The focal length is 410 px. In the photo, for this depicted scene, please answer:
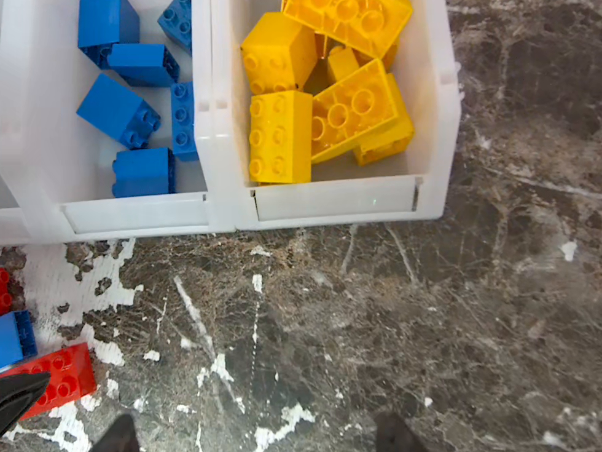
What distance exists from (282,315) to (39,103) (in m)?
0.19

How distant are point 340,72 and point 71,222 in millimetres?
190

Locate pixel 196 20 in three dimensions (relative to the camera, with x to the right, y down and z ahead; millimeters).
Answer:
(-58, -105, 216)

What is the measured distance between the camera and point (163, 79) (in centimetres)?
28.2

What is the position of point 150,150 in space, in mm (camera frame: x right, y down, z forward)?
(-105, -49, 272)

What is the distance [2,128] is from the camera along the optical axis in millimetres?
216

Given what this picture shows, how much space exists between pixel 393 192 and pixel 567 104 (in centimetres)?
13.5

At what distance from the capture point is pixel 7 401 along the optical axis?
189mm

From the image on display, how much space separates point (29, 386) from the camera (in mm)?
200

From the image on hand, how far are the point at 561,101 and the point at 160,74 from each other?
0.26 metres

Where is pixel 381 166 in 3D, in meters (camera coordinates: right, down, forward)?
(0.051, -0.038, 0.280)

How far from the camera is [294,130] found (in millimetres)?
228

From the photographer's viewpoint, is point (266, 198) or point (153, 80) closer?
point (266, 198)

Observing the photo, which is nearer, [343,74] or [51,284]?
[343,74]

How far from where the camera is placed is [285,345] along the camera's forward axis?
0.895 feet

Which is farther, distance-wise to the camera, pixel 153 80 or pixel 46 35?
pixel 153 80

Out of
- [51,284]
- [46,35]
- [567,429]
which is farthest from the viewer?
[51,284]

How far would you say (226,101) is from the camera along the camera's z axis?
0.21m

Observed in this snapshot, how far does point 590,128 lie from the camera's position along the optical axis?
278 millimetres

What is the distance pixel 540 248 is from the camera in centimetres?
27.2

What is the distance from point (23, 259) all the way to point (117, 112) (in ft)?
0.43

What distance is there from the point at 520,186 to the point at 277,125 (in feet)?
0.52

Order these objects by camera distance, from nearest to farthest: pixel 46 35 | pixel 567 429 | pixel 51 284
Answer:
pixel 46 35 < pixel 567 429 < pixel 51 284
